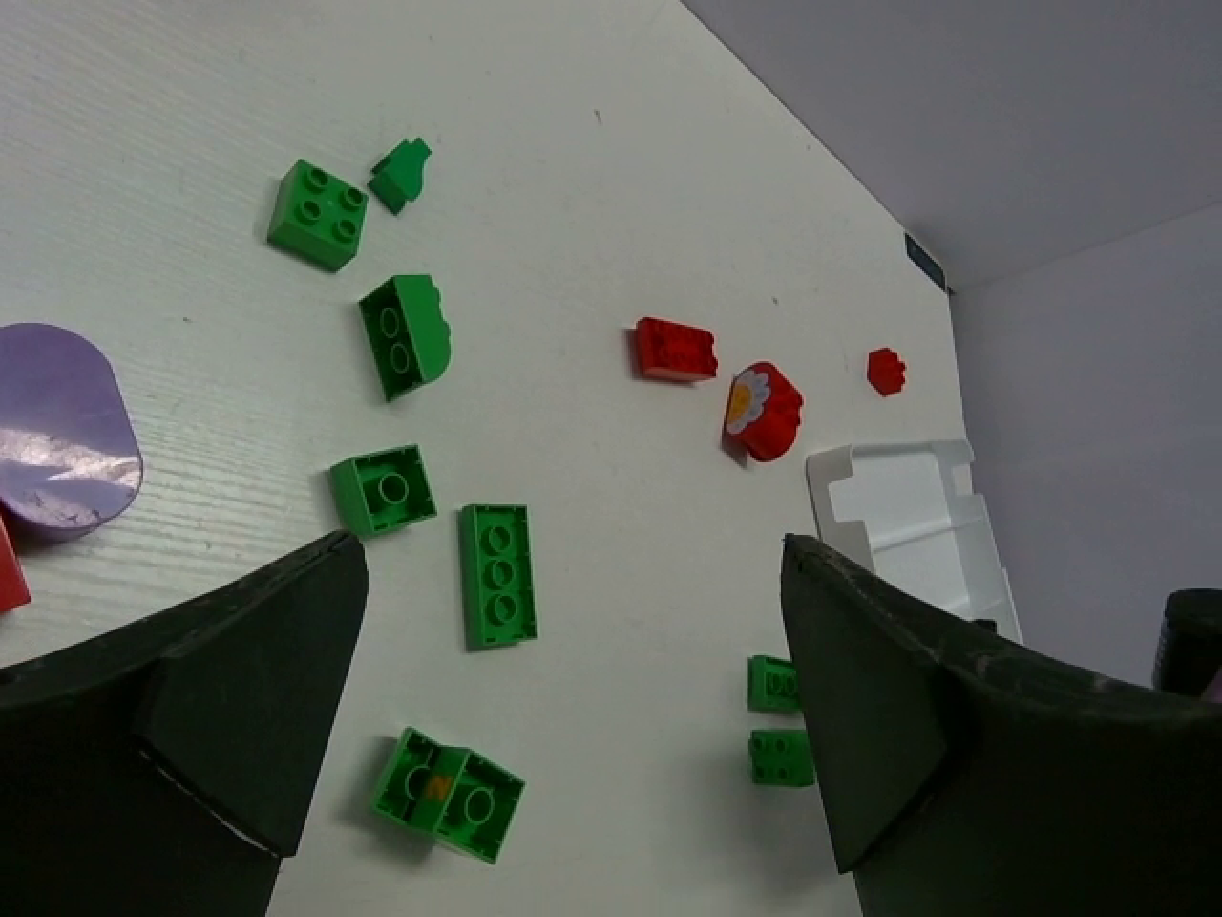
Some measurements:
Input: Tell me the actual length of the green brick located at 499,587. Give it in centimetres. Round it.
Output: around 6 centimetres
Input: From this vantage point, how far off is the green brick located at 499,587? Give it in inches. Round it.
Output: 14 inches from the camera.
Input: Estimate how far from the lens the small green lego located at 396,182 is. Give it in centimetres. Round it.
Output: Its depth is about 34 centimetres.
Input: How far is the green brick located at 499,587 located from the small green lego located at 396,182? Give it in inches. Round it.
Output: Around 8 inches, point to point.
